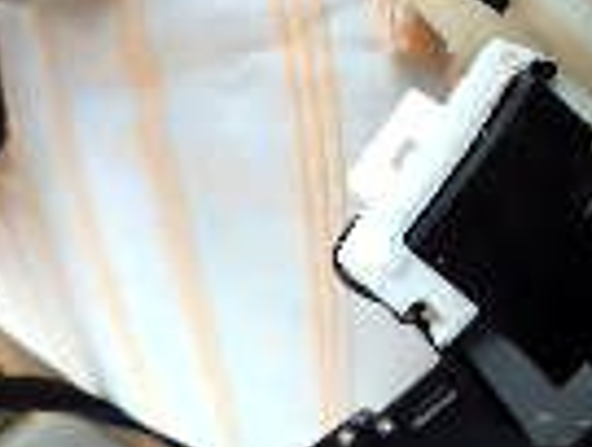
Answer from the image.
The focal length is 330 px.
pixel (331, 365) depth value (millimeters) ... 124
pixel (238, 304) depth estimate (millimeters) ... 132
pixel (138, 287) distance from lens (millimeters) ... 157
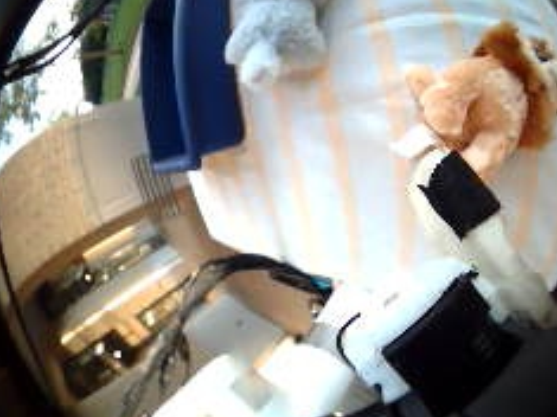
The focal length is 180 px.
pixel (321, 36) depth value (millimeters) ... 109
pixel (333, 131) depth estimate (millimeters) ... 169
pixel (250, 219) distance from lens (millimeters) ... 344
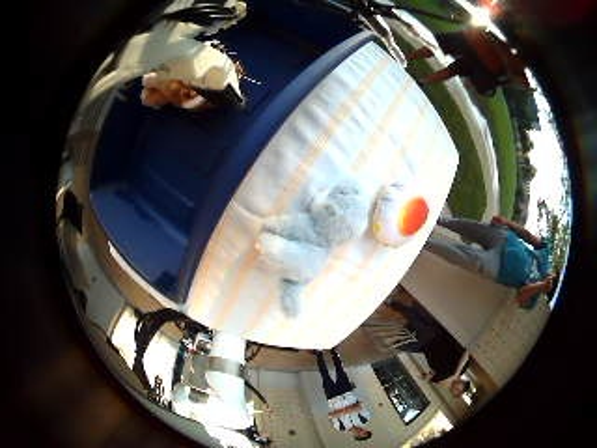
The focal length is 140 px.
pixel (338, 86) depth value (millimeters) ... 168
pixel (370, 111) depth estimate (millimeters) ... 187
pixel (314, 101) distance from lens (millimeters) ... 168
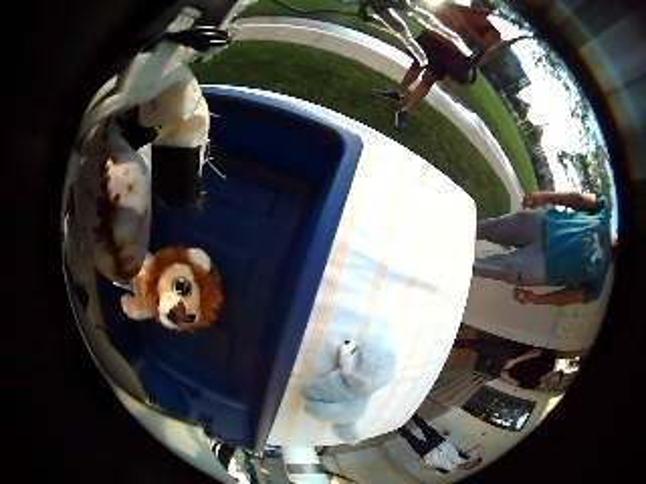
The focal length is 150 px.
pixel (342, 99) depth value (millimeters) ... 1117
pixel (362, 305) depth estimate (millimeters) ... 190
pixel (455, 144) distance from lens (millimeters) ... 1565
